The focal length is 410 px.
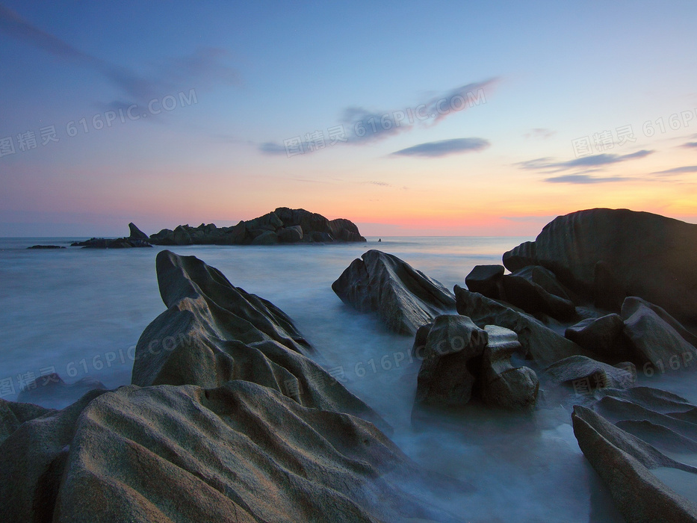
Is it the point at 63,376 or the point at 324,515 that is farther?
the point at 63,376

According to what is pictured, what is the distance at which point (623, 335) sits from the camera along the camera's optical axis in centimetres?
455

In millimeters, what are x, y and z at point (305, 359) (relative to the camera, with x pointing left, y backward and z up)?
(375, -3720, -879)

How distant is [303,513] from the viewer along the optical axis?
1881mm

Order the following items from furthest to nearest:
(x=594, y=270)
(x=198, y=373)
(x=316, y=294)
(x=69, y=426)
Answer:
1. (x=316, y=294)
2. (x=594, y=270)
3. (x=198, y=373)
4. (x=69, y=426)

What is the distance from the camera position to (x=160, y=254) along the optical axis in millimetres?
6423

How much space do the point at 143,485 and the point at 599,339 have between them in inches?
183

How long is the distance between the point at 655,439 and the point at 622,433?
1.43 ft

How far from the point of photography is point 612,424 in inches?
106

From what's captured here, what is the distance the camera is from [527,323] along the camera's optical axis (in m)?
4.83

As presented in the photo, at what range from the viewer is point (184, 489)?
163 centimetres

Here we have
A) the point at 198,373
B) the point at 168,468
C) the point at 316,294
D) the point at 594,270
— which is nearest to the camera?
the point at 168,468

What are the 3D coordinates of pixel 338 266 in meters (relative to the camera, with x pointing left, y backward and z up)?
(0.42, -17.62, -0.21)

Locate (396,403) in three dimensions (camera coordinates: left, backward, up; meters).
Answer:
(-0.45, -3.83, -1.32)

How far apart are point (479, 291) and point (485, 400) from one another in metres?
3.95

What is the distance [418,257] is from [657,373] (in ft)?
63.0

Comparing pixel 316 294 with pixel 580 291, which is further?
pixel 316 294

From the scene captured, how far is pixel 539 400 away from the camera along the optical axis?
3.59 m

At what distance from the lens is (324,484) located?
215cm

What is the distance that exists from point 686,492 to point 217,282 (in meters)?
5.36

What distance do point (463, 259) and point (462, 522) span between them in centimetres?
2009

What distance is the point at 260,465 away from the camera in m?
2.06

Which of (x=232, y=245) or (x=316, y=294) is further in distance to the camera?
(x=232, y=245)
